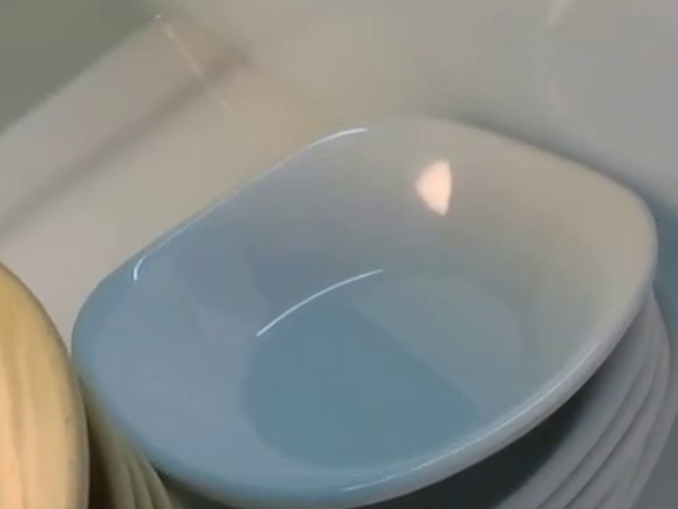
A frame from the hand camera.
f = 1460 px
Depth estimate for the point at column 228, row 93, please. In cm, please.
Looks like 55.7cm.
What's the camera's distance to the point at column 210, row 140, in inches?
21.3in.
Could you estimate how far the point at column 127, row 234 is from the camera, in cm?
About 52.2cm from the camera.
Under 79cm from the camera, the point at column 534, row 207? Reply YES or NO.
YES.
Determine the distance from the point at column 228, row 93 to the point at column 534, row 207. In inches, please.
That's roughly 9.1in.
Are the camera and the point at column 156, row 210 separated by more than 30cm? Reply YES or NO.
YES.
